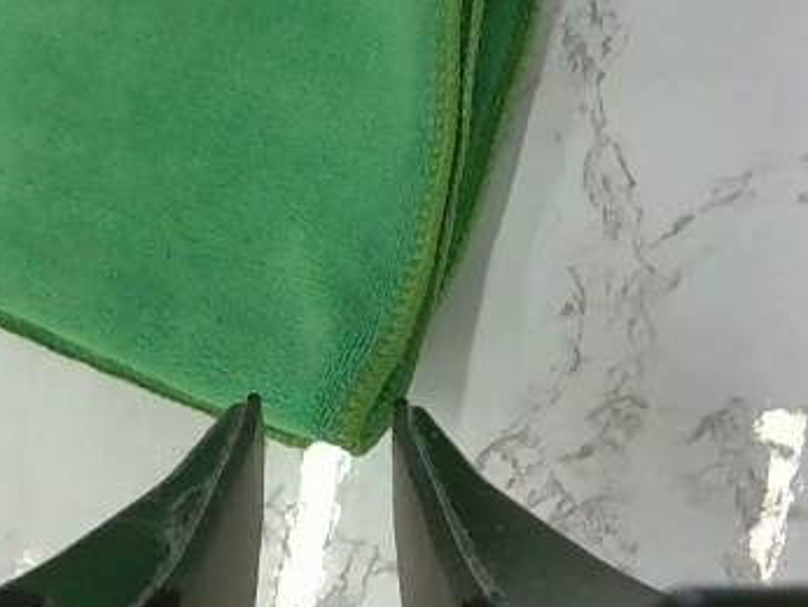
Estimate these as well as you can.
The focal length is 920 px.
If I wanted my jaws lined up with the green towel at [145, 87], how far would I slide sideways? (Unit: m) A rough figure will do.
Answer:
Roughly 0.05 m left for the green towel.
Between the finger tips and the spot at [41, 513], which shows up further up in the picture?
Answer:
The finger tips are further up in the picture.
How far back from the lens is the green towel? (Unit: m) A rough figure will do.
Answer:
I'd estimate 0.24 m.
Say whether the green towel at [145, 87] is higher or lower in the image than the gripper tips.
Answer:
In the image, the green towel at [145, 87] appears higher than the gripper tips.
